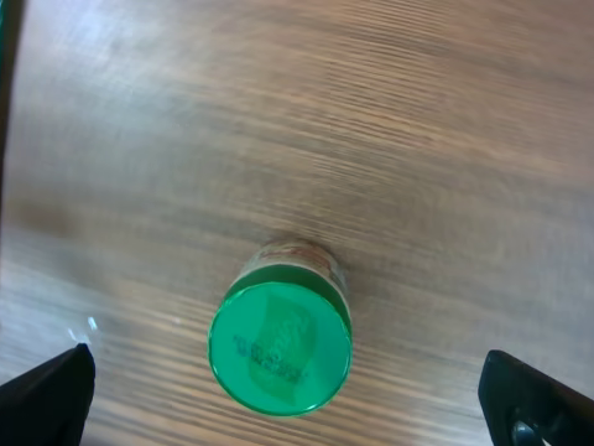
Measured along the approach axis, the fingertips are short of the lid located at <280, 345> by 59 mm.
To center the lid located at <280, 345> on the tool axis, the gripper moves 3 mm left and 45 mm down.
